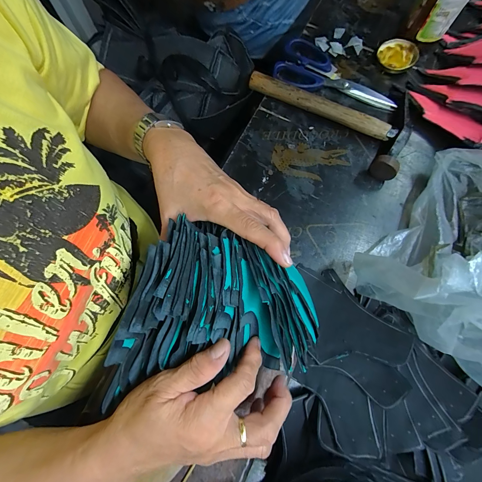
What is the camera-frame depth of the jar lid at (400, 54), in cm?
38.8
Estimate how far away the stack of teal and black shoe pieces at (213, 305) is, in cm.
23.6
